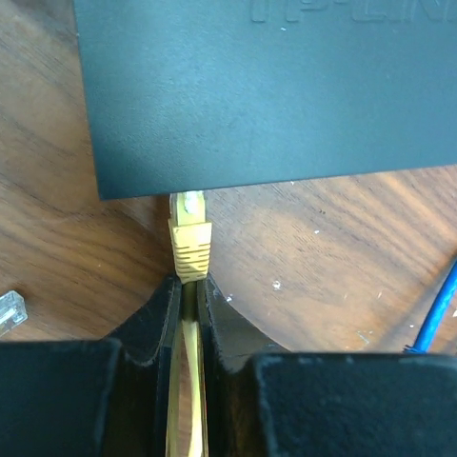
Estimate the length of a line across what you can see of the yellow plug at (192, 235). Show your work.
Actual span ≈ 1.3 cm
Endpoints: (172, 239), (210, 233)
Apparent span = √((210 - 172)² + (239 - 233)²) = 38 px
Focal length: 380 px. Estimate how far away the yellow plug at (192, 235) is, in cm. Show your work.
Distance = focal length × actual span / apparent span = 380 × 1.3 / 38 = 13.0 cm
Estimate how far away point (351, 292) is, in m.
0.178
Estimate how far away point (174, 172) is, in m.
0.108
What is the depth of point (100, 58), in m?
0.095
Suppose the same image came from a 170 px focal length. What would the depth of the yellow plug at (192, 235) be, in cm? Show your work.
Distance = focal length × actual span / apparent span = 170 × 1.3 / 38 = 5.8 cm
